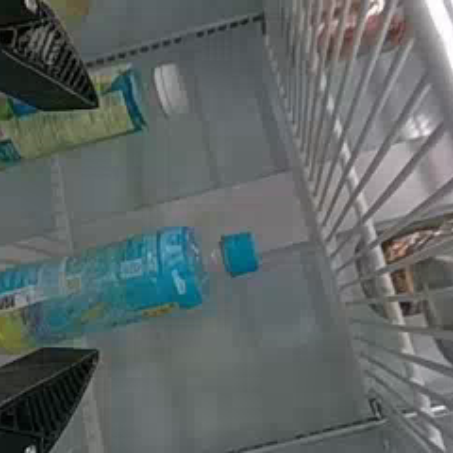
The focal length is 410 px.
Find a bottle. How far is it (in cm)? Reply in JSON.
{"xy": [104, 287], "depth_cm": 27.9}
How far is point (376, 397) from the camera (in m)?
0.387
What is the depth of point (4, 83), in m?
0.143
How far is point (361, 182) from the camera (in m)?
0.236
